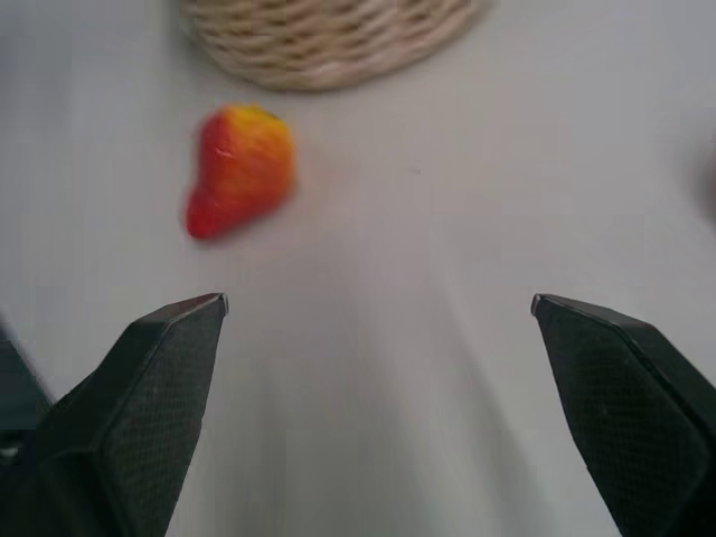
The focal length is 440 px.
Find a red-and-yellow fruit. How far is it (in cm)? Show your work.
Pixel: (238, 168)
Edges: (234, 228), (256, 107)
Size in pixels = √((256 - 234)² + (228 - 107)²) = 123 px
Real size ≈ 5.9 cm
Depth = focal length × real size / size in pixels = 440 × 5.9 / 123 = 21.1 cm
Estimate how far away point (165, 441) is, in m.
0.069
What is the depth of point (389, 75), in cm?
23.9
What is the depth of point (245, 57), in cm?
24.1
